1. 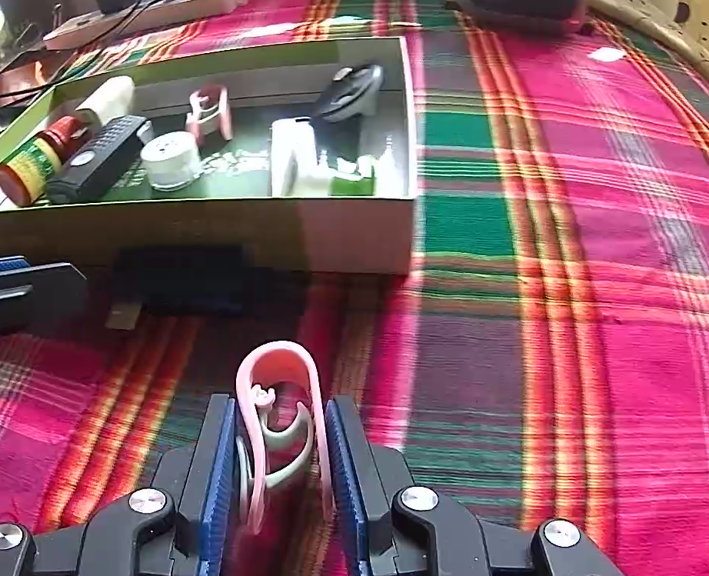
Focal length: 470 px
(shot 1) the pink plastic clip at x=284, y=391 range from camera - 0.12 m
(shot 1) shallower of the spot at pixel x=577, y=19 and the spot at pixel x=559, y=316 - The spot at pixel x=559, y=316
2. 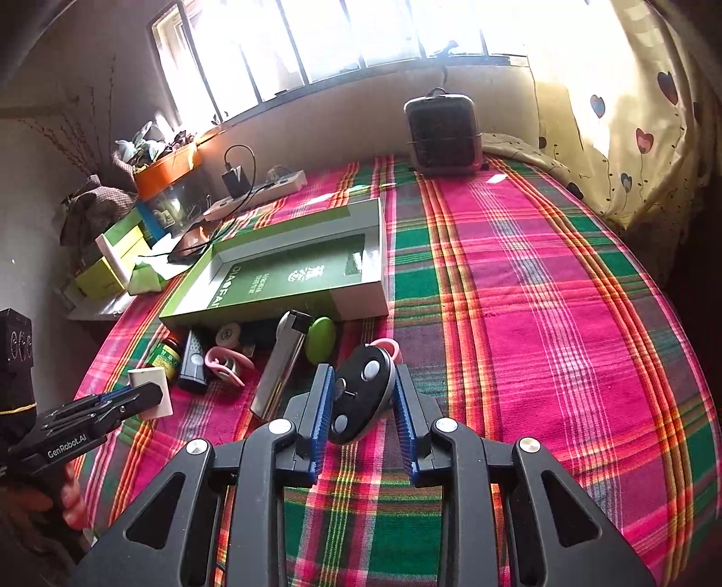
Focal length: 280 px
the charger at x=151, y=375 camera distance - 0.16 m
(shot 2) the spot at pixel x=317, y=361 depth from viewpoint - 0.19 m
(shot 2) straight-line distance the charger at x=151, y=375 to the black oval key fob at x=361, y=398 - 0.17 m
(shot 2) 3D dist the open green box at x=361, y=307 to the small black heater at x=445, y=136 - 0.32 m
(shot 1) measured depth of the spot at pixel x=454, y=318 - 0.16 m
